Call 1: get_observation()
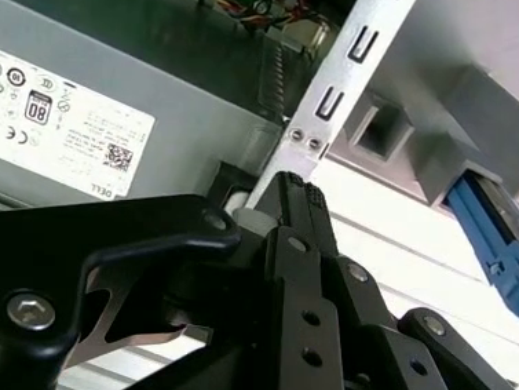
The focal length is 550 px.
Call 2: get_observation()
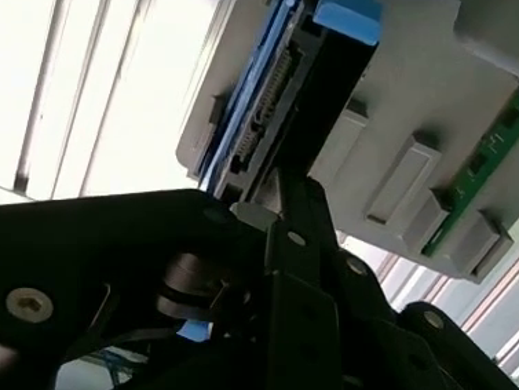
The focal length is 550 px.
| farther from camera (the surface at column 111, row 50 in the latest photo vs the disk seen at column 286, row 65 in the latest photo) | the surface at column 111, row 50 in the latest photo |
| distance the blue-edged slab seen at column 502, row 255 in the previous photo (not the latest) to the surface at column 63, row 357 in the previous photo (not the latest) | 25 cm |
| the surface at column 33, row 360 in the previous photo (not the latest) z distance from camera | 7 cm |
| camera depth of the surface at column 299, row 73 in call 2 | 15 cm |
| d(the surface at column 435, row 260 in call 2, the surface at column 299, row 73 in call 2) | 24 cm |
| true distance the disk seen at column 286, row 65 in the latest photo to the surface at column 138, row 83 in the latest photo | 18 cm |
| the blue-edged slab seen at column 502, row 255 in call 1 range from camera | 27 cm |
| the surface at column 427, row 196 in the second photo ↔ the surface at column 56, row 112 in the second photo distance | 22 cm |
